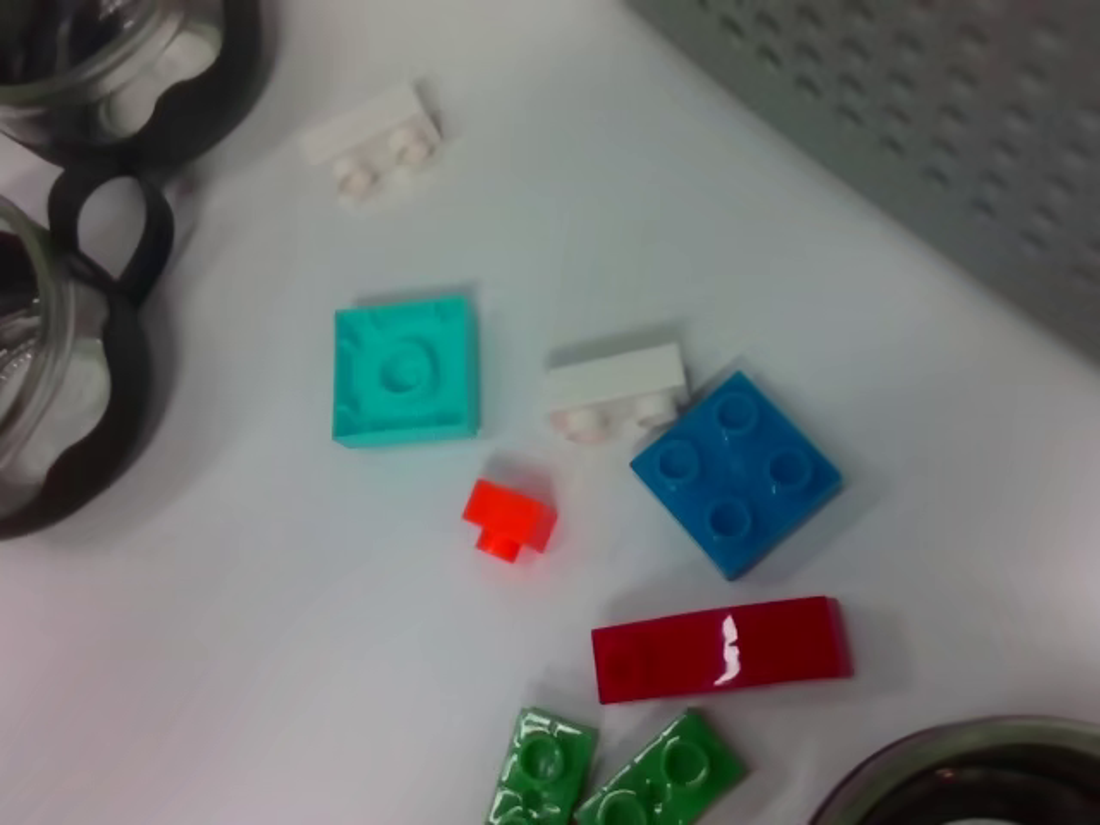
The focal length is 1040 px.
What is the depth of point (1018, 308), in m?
0.226
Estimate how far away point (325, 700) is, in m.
0.233
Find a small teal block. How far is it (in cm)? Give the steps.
Position in the image: (406, 356)
Endpoints: (336, 374), (477, 367)
Size in pixels = sqrt((477 - 336)^2 + (374 - 367)^2) = 141 px
True size: about 3.3 cm
Depth = focal length * true size / size in pixels = 1040 * 3.3 / 141 = 24.3 cm
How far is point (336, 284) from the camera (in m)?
0.262
